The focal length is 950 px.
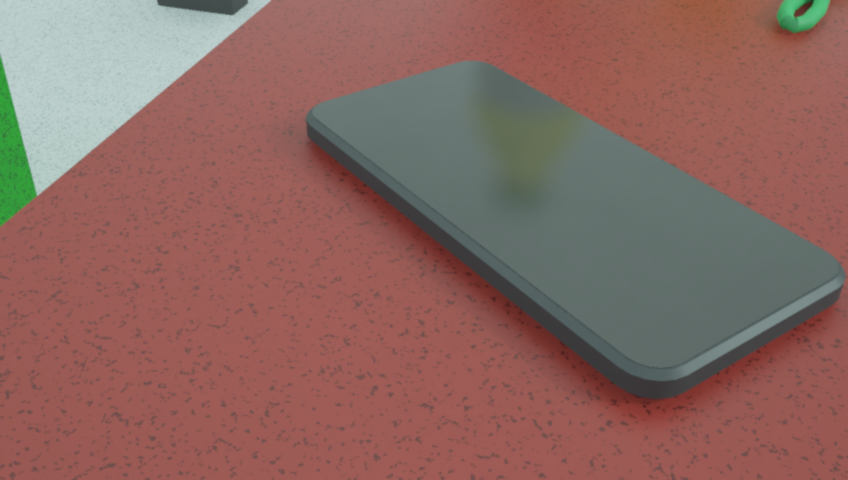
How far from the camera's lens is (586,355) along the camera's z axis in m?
0.202

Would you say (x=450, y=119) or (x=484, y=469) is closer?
(x=484, y=469)

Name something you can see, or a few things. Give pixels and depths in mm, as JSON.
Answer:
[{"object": "phone", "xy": [580, 224], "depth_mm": 234}]

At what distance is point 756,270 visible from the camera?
219 millimetres

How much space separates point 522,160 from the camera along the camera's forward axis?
25.9cm

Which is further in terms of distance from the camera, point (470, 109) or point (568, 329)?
point (470, 109)

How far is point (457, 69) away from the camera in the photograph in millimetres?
307

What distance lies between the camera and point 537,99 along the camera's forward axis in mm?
290

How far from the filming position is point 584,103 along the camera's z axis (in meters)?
0.306

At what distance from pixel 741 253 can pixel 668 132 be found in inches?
2.97

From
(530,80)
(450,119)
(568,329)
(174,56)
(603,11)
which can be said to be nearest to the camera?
(568,329)

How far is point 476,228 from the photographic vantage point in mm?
232

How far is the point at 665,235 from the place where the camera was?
231mm

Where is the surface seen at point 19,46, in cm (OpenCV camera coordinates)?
(-95.6, -45.7, 223.9)

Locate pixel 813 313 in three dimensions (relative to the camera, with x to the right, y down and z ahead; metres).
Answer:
(0.089, 0.017, 0.216)

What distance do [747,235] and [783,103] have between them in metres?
0.096

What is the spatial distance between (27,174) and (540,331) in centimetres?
138.6

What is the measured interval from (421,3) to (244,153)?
0.131 metres
